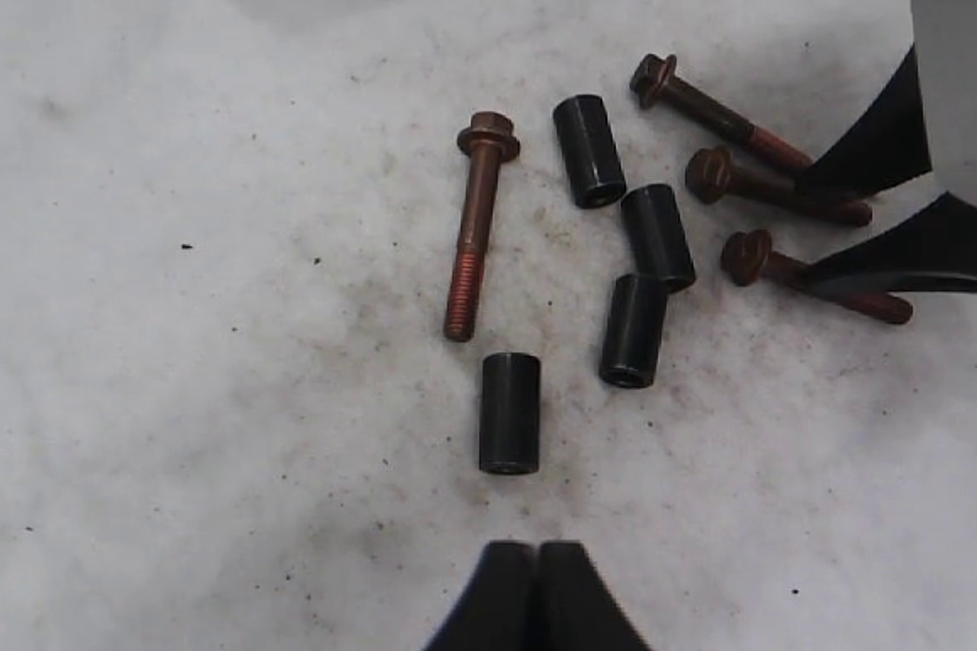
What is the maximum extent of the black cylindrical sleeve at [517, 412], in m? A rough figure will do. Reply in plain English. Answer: A ruler laid along the black cylindrical sleeve at [517, 412] would read about 0.04 meters.
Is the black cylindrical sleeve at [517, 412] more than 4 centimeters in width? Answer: nope
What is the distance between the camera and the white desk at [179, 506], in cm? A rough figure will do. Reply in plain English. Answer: Looking through the camera, the white desk at [179, 506] is about 22 centimeters away.
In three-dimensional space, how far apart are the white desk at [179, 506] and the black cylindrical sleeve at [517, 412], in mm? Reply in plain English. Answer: From the white desk at [179, 506] to the black cylindrical sleeve at [517, 412] it is 93 millimeters.
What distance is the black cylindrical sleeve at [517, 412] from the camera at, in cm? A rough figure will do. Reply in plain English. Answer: Seen from the camera, the black cylindrical sleeve at [517, 412] lies at a depth of 24 centimeters.
